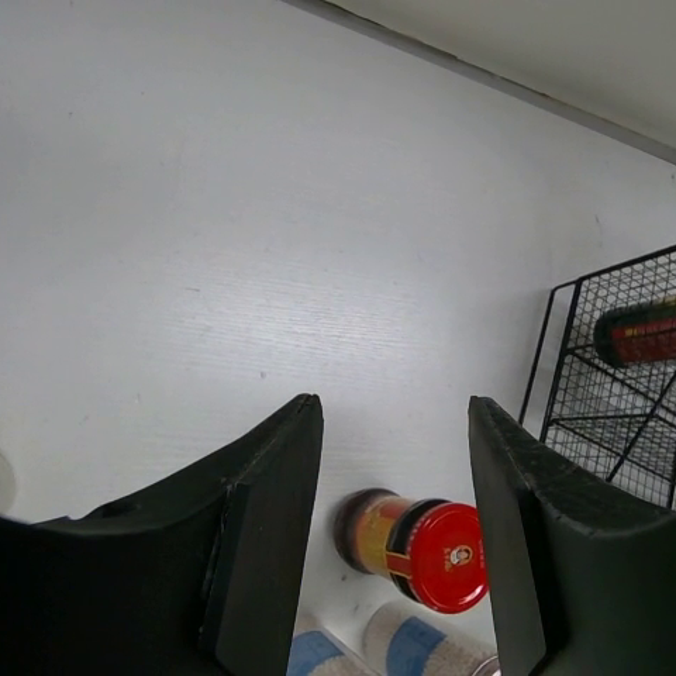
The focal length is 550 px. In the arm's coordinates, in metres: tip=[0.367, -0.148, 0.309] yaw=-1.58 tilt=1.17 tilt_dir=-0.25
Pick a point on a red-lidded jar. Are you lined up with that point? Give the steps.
Red-lidded jar: at (423, 545)
Where the gripper would land if lowered vertically: (207, 442)
Offset right in the picture ≈ 0.104 m
Offset up in the picture ≈ -0.062 m
Picture right, in the arm's axes = (cos(yaw), sin(yaw)) = (cos(-1.58), sin(-1.58)) = (-0.009, -1.000)
Picture up, in the arm's axes = (-sin(yaw), cos(yaw)) = (1.000, -0.009)
Move = offset right * picture right + offset up * picture up = 0.104 * (-0.009, -1.000) + (-0.062) * (1.000, -0.009) = (-0.063, -0.103) m
Target = tip + move = (0.367, -0.148) + (-0.063, -0.103) = (0.304, -0.251) m
Length of the move = sqrt((-0.063)^2 + (-0.103)^2) = 0.121 m
Lined up (within 0.02 m)? 0.121 >= 0.02, so no
